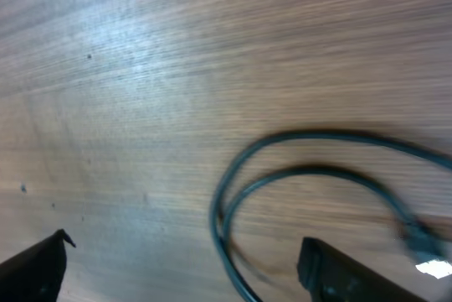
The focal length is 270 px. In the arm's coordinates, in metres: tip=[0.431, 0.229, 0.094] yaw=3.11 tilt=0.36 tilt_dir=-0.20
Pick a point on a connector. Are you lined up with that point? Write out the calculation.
Connector: at (423, 247)
Spot straight below the gripper: (237, 154)
Offset right in the image ~ 0.110 m
Offset up in the image ~ -0.041 m
Image right, in the arm's axes = (cos(yaw), sin(yaw)) = (cos(3.11), sin(3.11)) = (-1.000, 0.032)
Image up, in the arm's axes = (-sin(yaw), cos(yaw)) = (-0.032, -1.000)
Move = offset right * image right + offset up * image up = 0.110 * (-1.000, 0.032) + (-0.041) * (-0.032, -1.000) = (-0.109, 0.045) m
New position = tip + move = (0.431, 0.229) + (-0.109, 0.045) = (0.322, 0.274) m
Length of the move = sqrt((-0.109)**2 + 0.045**2) = 0.118 m
Lined up (within 0.02 m)? 0.118 >= 0.02, so no
